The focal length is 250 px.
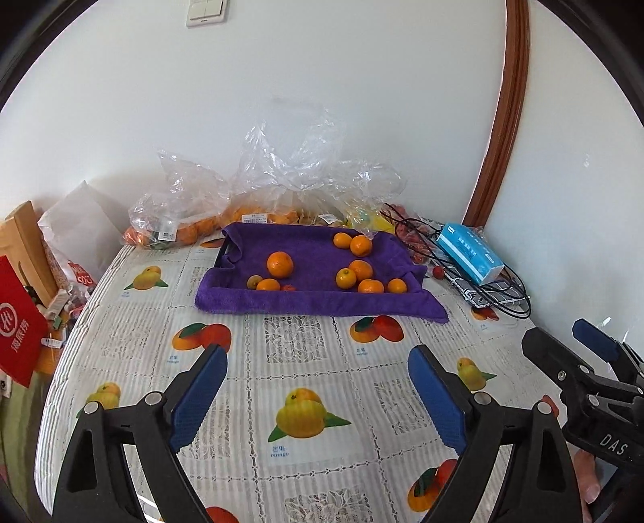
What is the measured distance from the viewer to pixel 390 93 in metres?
0.439

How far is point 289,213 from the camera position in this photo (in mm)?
500

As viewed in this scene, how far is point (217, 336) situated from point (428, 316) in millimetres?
323

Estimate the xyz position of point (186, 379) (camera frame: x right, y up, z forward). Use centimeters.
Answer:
(-4.9, -3.7, 7.8)

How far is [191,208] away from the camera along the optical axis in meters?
0.378

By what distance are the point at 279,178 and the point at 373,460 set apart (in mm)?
368

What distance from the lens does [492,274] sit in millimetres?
443

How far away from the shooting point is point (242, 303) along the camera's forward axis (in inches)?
12.76

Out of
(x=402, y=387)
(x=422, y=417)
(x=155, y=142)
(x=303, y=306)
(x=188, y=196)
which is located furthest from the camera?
(x=155, y=142)

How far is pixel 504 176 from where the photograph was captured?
0.539 meters

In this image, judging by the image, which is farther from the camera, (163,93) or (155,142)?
(155,142)

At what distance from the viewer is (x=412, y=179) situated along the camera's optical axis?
603 mm

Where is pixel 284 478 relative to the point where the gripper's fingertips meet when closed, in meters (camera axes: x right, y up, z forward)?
(-0.031, -0.154, 0.046)

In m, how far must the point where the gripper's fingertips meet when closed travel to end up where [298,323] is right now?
0.213

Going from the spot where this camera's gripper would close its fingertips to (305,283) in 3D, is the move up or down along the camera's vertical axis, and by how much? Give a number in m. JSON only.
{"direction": "up", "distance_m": 0.028}

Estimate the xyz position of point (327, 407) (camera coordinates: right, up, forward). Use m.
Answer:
(0.010, -0.141, 0.247)

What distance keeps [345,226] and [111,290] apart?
0.490m

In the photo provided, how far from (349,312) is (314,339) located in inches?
2.74

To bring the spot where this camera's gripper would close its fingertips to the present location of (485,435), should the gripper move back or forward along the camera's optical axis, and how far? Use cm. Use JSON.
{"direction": "back", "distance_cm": 8.0}

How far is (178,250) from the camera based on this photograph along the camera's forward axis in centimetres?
43.7

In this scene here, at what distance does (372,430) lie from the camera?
0.743 feet

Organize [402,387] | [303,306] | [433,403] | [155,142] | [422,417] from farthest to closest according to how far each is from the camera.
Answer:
[155,142]
[303,306]
[402,387]
[422,417]
[433,403]

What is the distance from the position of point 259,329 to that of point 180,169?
0.300 meters

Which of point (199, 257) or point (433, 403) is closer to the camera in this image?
point (433, 403)

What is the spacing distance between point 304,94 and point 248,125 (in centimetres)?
13.9

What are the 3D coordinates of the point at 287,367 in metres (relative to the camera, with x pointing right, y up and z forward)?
(-0.036, -0.105, 0.284)
